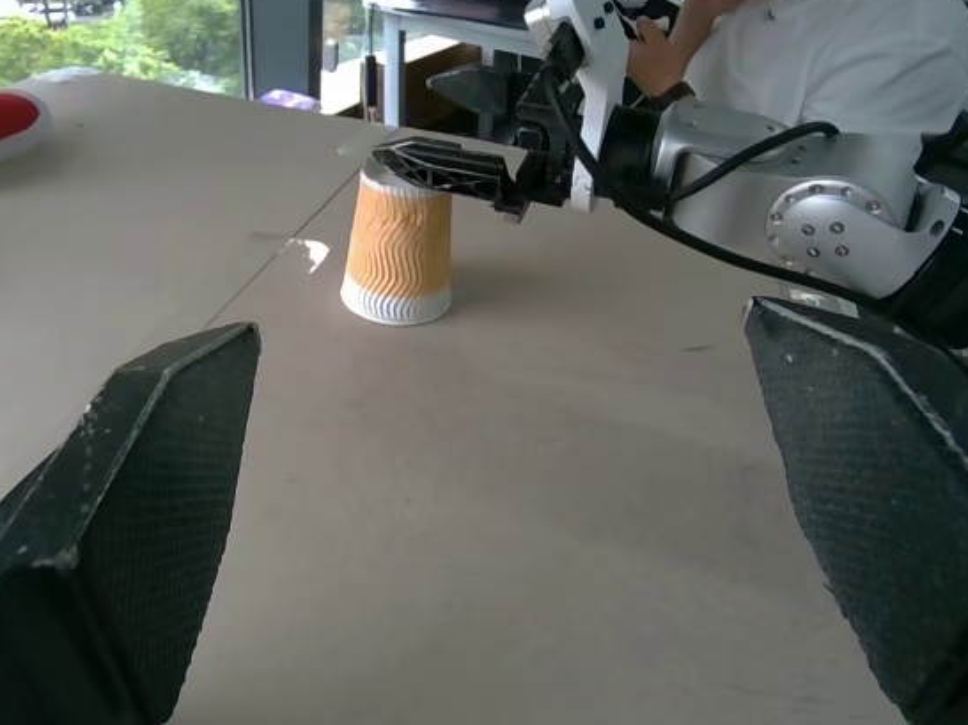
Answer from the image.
Would you say the cup located at (399,263) is wider than 6 inches? Answer yes or no. no
